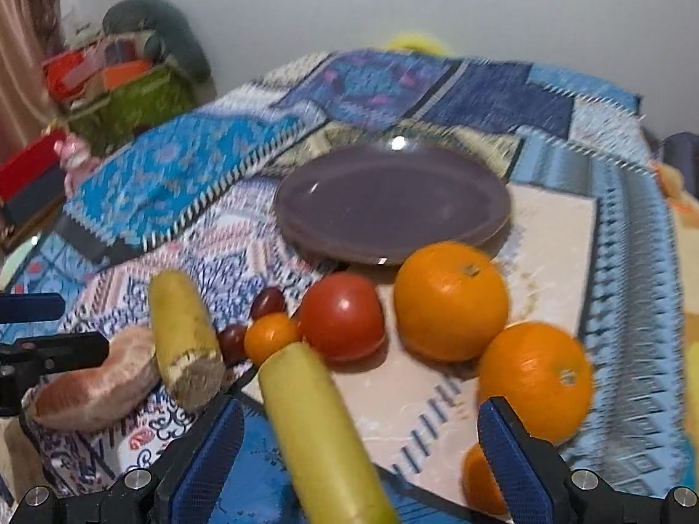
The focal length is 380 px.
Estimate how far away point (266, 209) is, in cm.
32.0
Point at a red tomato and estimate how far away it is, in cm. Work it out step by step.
Position in the image: (342, 316)
Edge pixels: (325, 277), (355, 365)
Size in the image = sqrt((355 - 325)^2 + (365 - 277)^2) = 93 px
Actual size ≈ 5.0 cm
Distance from the camera = focal length * actual size / size in the image = 380 * 5.0 / 93 = 20.4 cm
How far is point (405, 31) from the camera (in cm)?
108.6
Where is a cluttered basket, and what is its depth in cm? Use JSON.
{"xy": [124, 91], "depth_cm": 108.1}
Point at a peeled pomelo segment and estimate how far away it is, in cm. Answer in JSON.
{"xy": [96, 383], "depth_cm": 17.6}
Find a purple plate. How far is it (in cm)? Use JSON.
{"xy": [391, 205], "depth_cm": 30.6}
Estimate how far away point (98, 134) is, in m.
1.19
